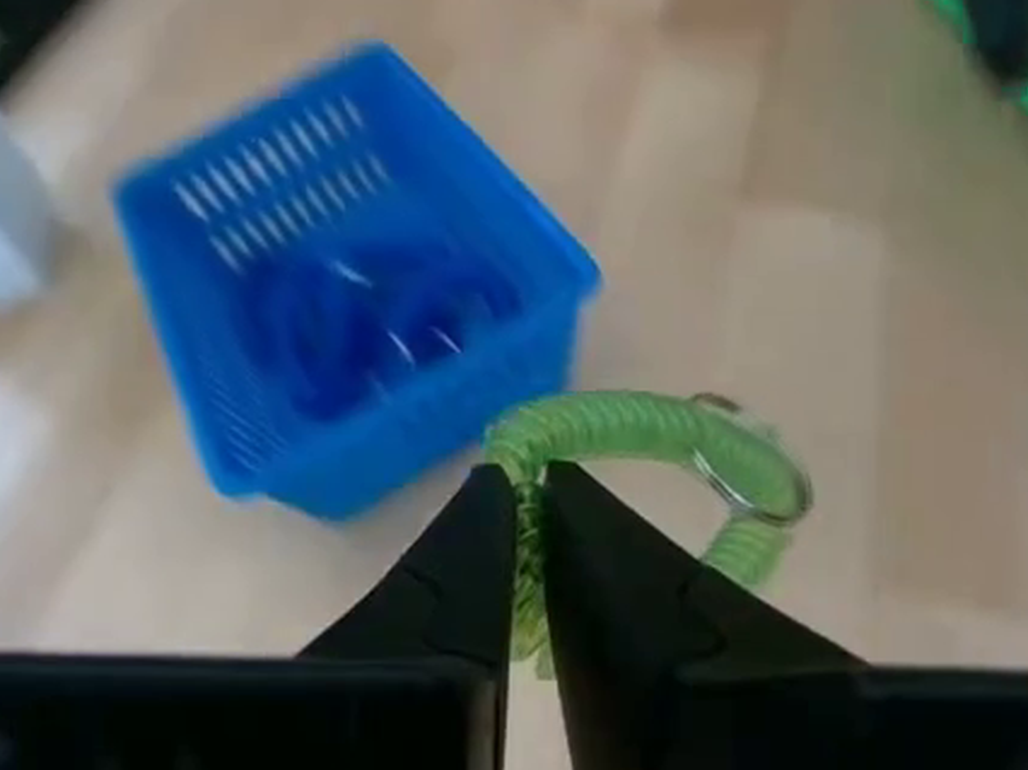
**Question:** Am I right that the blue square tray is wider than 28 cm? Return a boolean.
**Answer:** false

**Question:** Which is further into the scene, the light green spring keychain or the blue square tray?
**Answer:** blue square tray

